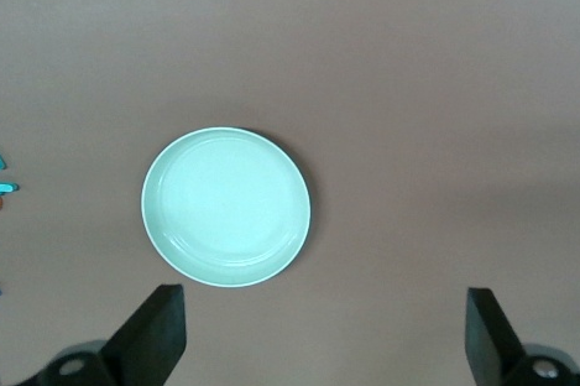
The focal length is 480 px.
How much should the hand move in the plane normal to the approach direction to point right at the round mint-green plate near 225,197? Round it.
0.15 m left, 0.08 m down.
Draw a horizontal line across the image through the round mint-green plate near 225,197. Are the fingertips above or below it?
Below.
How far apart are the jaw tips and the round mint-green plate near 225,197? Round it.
0.44 m.
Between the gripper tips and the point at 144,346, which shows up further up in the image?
The gripper tips.
